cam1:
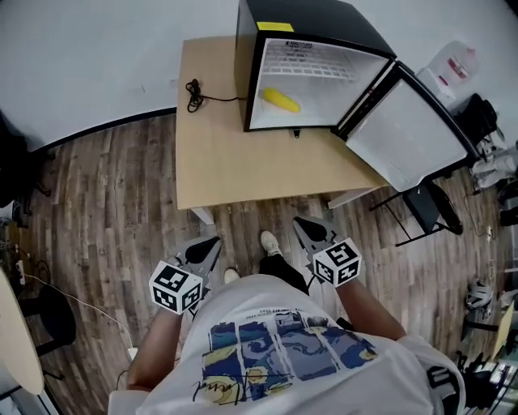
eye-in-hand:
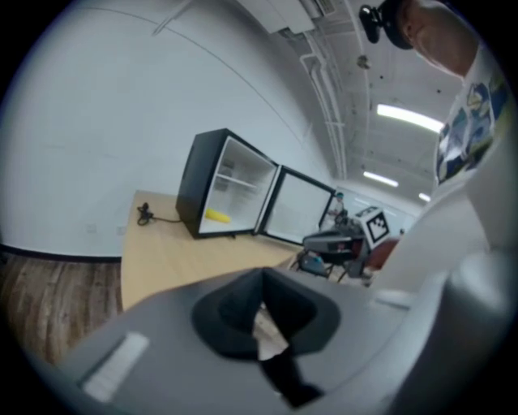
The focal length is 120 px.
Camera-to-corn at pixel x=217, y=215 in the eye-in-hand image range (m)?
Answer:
0.66 metres from the camera.
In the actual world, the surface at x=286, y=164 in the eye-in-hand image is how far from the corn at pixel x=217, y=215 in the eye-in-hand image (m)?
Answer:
Close to 1.71 metres.
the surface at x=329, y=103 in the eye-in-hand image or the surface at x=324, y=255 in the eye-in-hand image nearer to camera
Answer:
The surface at x=324, y=255 in the eye-in-hand image is nearer.
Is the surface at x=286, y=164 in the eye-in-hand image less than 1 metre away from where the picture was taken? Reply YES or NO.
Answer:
NO
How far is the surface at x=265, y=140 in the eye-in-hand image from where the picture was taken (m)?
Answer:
I'd estimate 1.50 metres.
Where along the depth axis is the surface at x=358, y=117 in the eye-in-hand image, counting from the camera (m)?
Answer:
I'd say 2.22 metres.
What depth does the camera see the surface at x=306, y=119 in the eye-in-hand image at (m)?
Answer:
About 2.05 metres from the camera.
